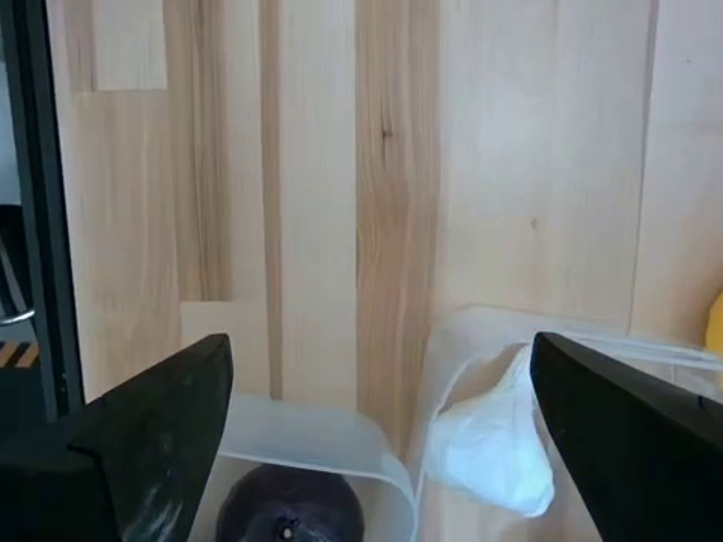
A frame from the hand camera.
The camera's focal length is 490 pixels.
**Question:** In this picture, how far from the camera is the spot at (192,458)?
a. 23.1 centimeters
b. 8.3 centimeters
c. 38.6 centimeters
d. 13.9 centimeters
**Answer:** b

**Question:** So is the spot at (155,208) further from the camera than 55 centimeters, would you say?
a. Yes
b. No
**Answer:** b

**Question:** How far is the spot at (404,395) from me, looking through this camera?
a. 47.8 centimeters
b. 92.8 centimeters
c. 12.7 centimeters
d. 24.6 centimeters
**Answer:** d

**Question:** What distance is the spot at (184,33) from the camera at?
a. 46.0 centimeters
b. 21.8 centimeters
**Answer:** b

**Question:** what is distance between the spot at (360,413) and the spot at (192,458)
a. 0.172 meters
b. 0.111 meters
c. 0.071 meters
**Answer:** a

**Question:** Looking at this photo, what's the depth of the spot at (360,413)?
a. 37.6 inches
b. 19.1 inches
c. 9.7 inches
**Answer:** c

